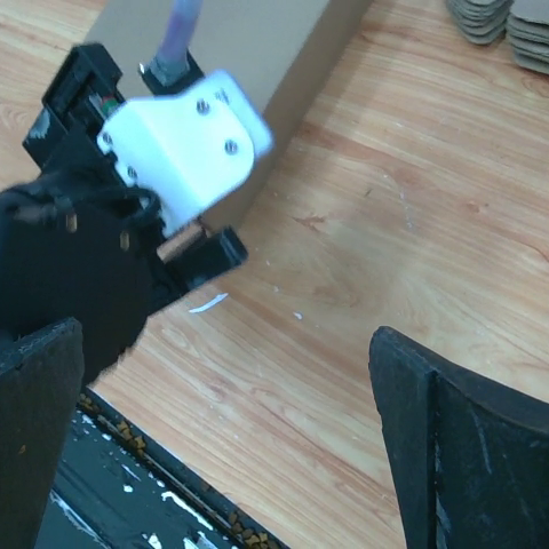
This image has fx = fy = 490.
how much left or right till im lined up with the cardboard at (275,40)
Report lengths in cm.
3 cm right

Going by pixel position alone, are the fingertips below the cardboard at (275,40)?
yes

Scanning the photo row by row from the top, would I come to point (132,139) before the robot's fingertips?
yes

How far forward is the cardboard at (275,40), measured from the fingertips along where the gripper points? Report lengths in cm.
27 cm

